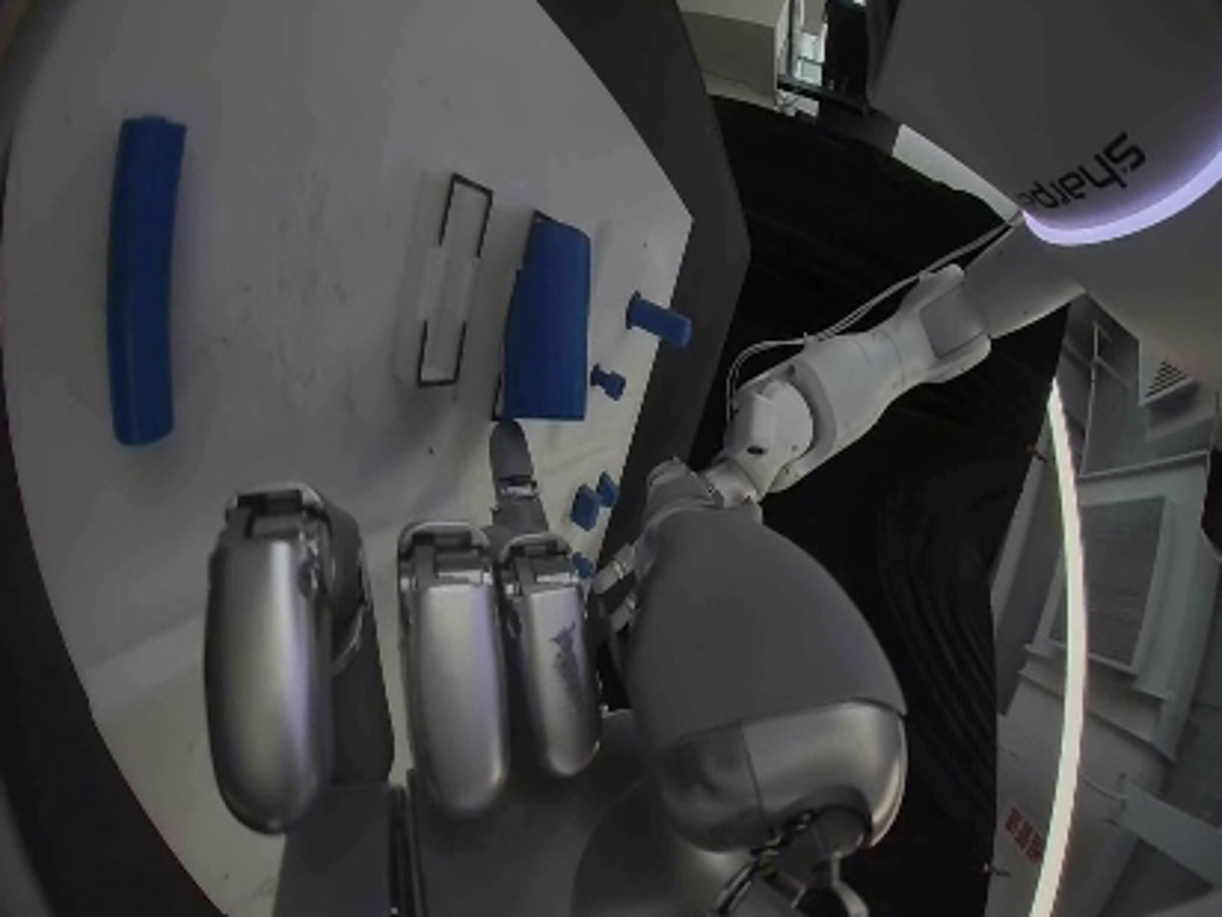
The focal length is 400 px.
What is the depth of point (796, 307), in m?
1.177
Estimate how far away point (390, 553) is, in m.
0.146
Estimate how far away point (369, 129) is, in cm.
8.0
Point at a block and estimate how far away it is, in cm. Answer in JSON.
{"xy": [544, 316], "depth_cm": 13.7}
